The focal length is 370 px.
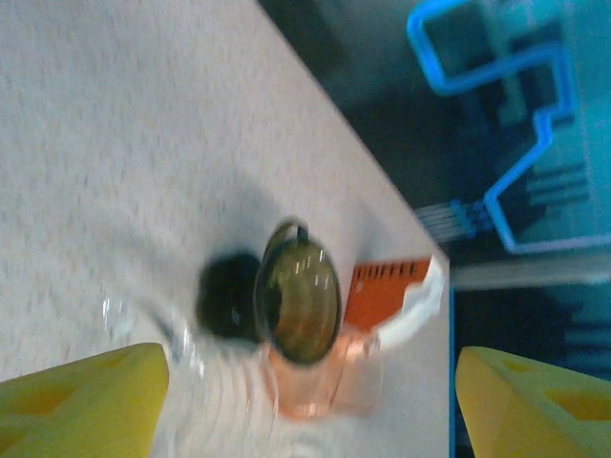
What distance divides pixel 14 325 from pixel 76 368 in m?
0.184

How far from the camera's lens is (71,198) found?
0.811 feet

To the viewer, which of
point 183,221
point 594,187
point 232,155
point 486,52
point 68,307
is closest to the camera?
point 68,307

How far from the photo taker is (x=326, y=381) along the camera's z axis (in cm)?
40.4

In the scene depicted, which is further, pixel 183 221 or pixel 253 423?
pixel 253 423

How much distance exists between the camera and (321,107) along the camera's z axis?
53.6 cm

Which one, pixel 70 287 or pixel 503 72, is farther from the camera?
pixel 503 72

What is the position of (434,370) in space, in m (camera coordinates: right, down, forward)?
(0.256, 0.282, 0.731)

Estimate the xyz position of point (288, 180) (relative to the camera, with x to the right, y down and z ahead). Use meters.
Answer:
(-0.020, -0.057, 0.445)

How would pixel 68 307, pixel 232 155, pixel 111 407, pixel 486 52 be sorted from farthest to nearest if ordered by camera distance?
pixel 486 52, pixel 232 155, pixel 68 307, pixel 111 407

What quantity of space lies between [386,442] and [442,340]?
1.061 feet

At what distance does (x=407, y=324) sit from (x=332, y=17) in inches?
15.20

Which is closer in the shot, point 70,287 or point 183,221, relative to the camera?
point 70,287

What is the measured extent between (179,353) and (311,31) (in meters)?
0.408

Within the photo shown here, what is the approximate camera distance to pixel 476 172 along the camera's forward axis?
0.636 m

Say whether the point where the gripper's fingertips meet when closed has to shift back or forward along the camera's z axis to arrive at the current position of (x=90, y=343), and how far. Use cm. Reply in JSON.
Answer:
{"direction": "forward", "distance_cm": 14.9}

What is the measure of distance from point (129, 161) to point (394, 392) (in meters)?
0.506

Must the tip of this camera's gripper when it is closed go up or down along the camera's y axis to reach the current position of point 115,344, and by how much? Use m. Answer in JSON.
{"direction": "down", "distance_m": 0.046}

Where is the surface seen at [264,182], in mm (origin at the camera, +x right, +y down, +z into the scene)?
(-45, -50, 410)

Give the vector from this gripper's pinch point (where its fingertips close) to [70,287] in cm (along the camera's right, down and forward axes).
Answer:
(-15.3, 0.4, 14.5)

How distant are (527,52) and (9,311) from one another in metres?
0.560

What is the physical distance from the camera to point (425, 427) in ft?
2.125

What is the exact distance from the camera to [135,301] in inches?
10.66

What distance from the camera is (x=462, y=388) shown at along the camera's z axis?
0.090 metres

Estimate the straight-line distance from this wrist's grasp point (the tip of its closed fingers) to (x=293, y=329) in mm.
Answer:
247

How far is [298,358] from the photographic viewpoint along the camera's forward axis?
29.2cm

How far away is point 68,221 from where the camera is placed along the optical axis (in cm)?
24.3
